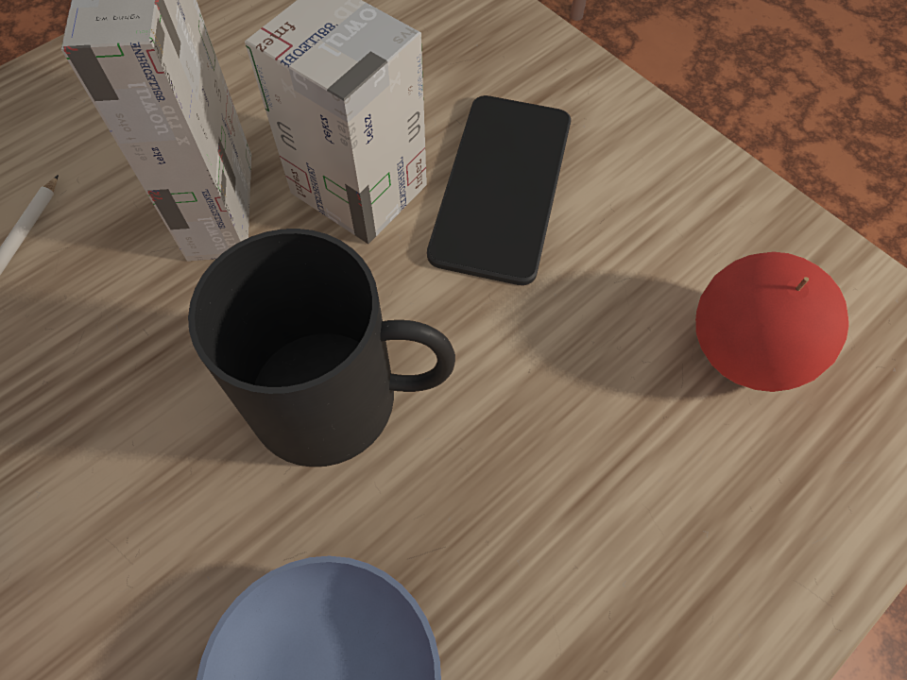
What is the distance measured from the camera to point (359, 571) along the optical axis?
36.2cm

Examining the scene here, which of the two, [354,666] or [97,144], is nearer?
[354,666]

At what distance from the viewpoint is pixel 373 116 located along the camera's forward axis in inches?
15.55

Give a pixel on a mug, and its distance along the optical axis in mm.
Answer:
[299,335], 441 mm

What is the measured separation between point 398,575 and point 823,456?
0.258m

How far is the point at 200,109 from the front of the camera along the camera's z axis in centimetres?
39.0

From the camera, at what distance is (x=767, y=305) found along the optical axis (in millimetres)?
379

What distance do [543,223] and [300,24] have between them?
0.196 meters

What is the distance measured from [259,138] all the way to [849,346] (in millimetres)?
431

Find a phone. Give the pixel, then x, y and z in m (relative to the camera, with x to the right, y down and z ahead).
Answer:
(501,191), at (0.033, -0.104, 0.492)

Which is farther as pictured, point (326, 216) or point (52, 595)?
point (326, 216)

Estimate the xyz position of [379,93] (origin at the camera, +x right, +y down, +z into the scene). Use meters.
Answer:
(-0.041, -0.135, 0.387)

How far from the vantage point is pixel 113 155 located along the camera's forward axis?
20.19 inches

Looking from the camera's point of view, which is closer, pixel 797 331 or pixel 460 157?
pixel 797 331

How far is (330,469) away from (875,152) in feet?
4.578

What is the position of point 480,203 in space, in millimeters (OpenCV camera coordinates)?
(19, -94, 487)

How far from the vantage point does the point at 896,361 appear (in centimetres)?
44.5

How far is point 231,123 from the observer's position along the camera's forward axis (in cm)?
46.1

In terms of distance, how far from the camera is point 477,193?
1.610ft
